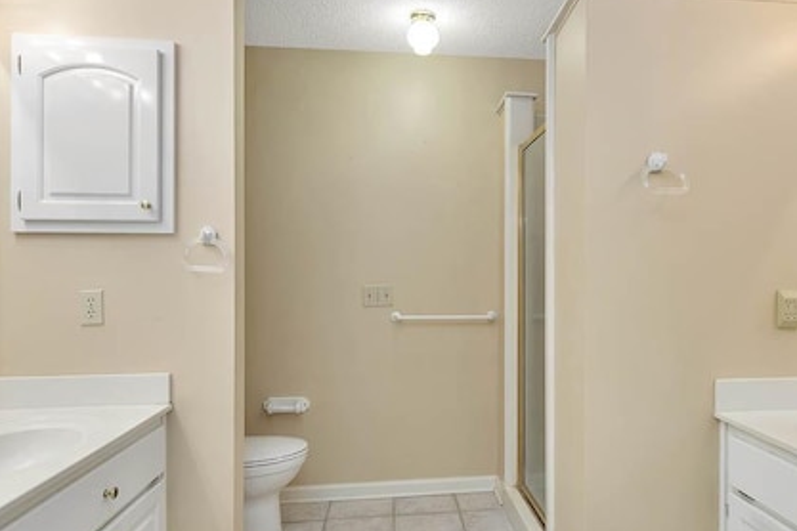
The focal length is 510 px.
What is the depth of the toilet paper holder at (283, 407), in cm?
277.3
